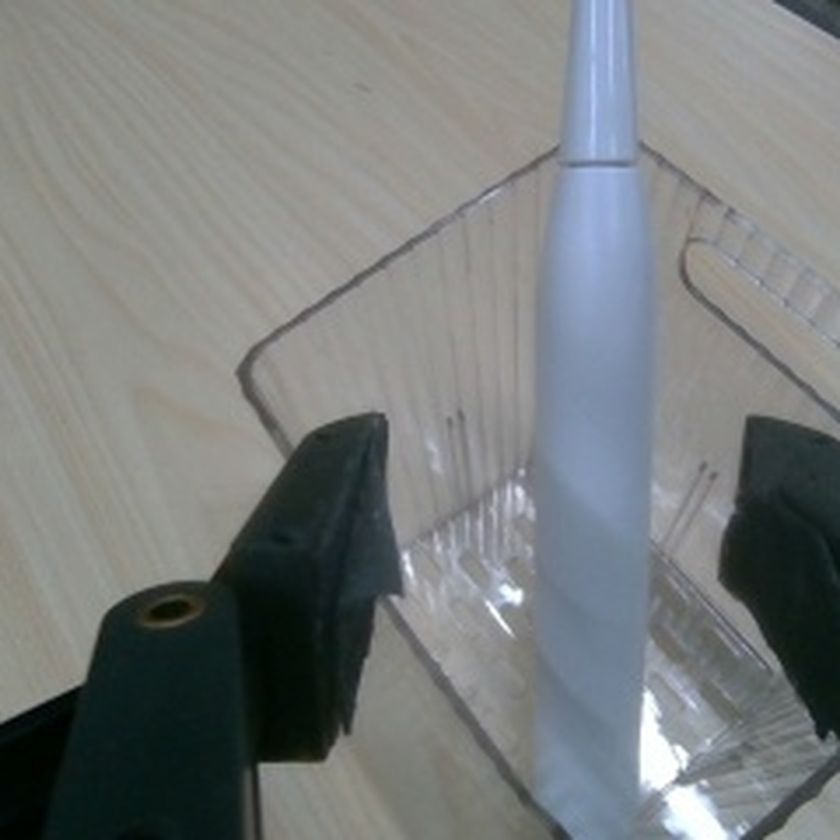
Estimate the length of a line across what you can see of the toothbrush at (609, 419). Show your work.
True size ≈ 2.3 cm
Edge pixels: (538, 418), (653, 421)
Apparent size = √((653 − 538)² + (421 − 418)²) = 115 px
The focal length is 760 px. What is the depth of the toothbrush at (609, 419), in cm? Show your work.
Depth = focal length × true size / apparent size = 760 × 2.3 / 115 = 15.2 cm
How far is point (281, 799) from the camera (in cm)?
19.5
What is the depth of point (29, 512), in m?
0.235
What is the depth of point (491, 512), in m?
0.235
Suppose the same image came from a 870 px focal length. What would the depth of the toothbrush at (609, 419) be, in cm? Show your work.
Depth = focal length × true size / apparent size = 870 × 2.3 / 115 = 17.4 cm
